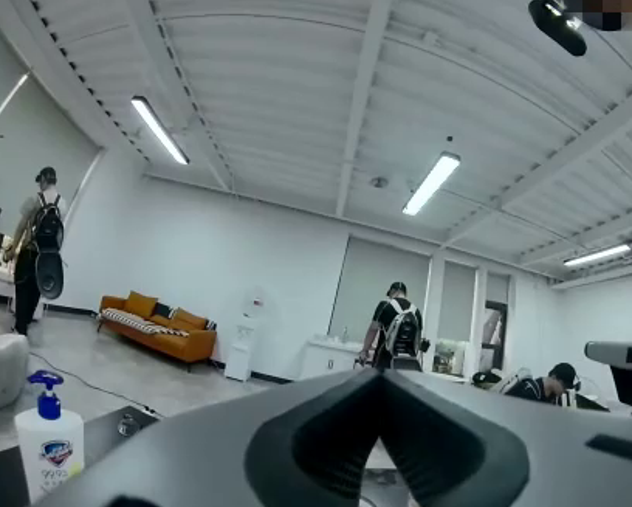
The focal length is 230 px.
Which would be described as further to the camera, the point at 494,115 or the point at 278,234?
the point at 278,234

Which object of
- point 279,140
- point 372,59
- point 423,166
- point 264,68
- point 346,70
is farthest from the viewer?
point 279,140

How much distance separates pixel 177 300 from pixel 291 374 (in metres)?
2.161

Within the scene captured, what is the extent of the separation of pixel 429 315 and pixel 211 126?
411.0 centimetres

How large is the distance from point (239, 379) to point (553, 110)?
14.772ft

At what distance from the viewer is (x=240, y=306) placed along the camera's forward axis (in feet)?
11.910

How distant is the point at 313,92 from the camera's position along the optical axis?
187.6cm

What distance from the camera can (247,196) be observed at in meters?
3.871

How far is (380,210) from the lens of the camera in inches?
138.68

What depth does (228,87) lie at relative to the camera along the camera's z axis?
6.719 feet

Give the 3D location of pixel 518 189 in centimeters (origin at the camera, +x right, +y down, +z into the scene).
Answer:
(213.2, -73.3, 187.4)

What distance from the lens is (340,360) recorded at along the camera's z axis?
2861 mm

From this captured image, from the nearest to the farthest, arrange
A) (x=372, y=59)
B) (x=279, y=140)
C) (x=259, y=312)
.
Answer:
(x=372, y=59), (x=279, y=140), (x=259, y=312)

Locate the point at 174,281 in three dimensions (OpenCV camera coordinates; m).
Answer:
(-2.336, 0.432, 3.733)

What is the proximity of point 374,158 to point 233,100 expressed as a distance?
161.5 cm

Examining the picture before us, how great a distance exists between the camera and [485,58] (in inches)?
40.67

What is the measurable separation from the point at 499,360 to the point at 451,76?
4.526m

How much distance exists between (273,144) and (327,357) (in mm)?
2736

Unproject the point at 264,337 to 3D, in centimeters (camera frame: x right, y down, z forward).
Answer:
(-81.6, 125.0, 349.7)

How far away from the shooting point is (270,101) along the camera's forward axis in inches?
83.30

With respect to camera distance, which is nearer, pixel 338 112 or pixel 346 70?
pixel 346 70

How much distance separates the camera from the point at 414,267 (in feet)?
12.316

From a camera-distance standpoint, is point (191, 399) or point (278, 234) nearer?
point (191, 399)
